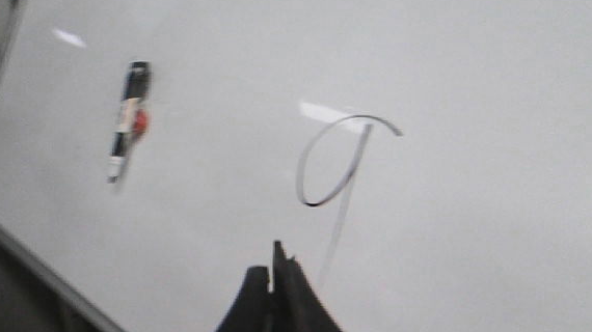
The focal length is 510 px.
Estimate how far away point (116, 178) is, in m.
0.618
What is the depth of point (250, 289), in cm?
9.9
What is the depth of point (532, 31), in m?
0.365
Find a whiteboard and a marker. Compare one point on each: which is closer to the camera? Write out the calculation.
Whiteboard: at (455, 34), depth ≈ 39.4 cm
Marker: at (139, 71), depth ≈ 58.6 cm
Compare the depths: 39.4 < 58.6
Closer to the camera: whiteboard
